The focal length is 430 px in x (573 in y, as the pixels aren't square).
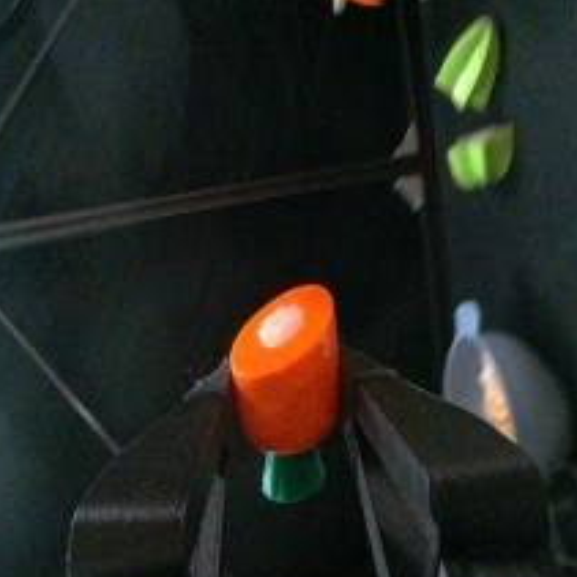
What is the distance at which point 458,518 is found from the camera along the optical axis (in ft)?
0.235

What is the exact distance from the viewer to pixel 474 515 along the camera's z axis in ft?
0.235

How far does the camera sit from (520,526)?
0.072 metres

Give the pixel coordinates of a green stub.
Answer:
(293,477)

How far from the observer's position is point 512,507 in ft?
0.238
